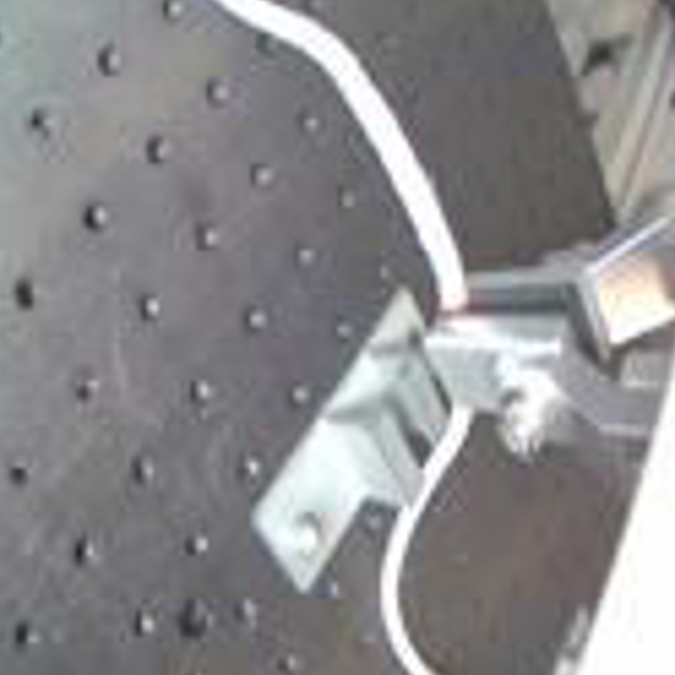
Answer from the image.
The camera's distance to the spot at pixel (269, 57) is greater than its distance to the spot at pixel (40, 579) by 1.9 inches.
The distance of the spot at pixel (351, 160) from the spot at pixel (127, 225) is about 3.3 inches.
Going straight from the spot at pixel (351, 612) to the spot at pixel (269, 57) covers 5.9 inches.
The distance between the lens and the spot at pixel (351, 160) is 8.0 inches.
